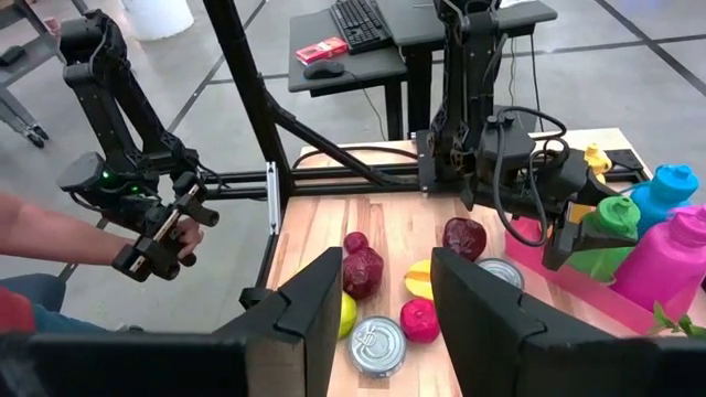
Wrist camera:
Q1. What's the range from the camera to point 280,215? A rough figure will do. Tell me briefly.
A1. Estimated at 770 mm.

Q2. At what distance from the camera does point 676,137 appear? A rough figure will do. Tell me briefly.
A2. Point 676,137 sits about 2056 mm away.

Q3. Measure how much further back point 174,158 is relative to point 494,142. A rough figure will do. Tell me briefly.
A3. Roughly 317 mm farther from the camera.

Q4. I need to know which is nearer the camera, point 183,138 or point 303,200. Tell me briefly.
A4. The nearer one is point 303,200.

Q5. Find the depth of point 581,275. A rough figure will do. Tell me briefly.
A5. Estimated at 541 mm.

Q6. Point 174,158 and point 494,142: distance? A rough figure will do. Tell me briefly.
A6. Close to 642 mm.

